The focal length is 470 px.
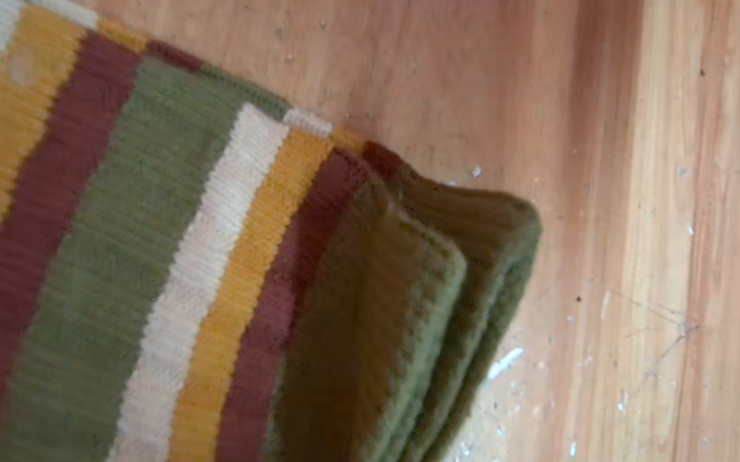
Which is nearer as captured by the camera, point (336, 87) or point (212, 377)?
point (212, 377)

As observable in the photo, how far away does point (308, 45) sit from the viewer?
0.112m

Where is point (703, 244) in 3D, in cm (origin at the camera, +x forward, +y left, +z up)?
(16.5, -12.0, -0.5)

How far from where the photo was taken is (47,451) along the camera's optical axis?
3.22 inches

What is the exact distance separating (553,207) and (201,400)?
0.347ft

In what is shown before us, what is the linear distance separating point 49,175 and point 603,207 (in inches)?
5.68

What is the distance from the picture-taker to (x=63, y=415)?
0.083m

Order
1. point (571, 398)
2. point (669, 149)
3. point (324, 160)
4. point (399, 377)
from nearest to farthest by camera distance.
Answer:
point (399, 377) → point (324, 160) → point (571, 398) → point (669, 149)

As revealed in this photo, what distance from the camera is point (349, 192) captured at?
0.338ft

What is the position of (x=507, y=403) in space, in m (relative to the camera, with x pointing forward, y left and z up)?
(0.130, -0.039, -0.045)

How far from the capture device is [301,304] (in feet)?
0.325

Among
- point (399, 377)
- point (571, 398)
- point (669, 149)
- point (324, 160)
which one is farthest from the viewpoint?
point (669, 149)

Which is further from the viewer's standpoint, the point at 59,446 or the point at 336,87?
the point at 336,87

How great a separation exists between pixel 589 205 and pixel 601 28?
2.12 inches

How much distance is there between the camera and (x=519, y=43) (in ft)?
0.446

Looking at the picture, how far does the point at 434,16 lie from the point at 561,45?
0.146 feet

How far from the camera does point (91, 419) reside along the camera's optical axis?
8.4 cm

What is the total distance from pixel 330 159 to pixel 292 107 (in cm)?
1.3

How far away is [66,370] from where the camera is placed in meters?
0.083

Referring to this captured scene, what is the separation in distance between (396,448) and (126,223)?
61 mm

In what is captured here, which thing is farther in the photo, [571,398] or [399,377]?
[571,398]

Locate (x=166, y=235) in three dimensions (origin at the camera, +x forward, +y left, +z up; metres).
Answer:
(0.089, 0.038, -0.001)

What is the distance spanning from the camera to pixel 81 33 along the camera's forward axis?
0.282 feet
